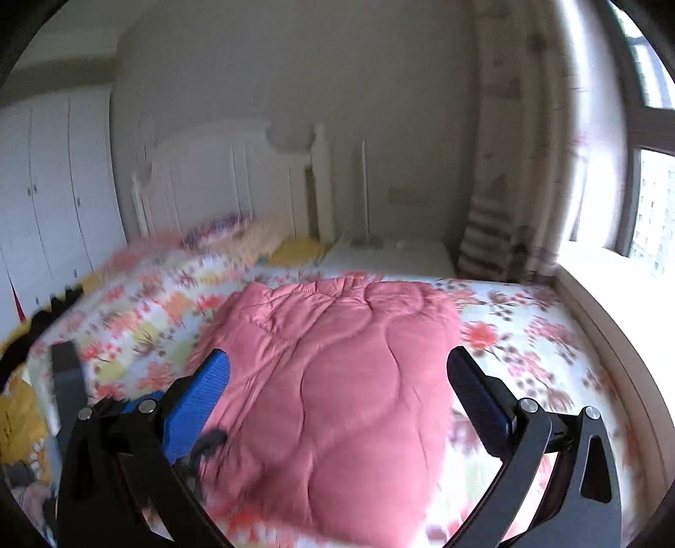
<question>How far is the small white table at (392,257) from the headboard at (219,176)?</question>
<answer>Around 1025 millimeters.</answer>
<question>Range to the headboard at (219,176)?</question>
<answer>Around 1263 millimeters.</answer>
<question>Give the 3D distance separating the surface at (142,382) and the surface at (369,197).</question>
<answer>Around 1124 millimeters.</answer>
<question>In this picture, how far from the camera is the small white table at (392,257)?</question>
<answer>Around 1020 millimeters.</answer>
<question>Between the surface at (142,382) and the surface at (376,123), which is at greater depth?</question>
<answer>The surface at (376,123).</answer>
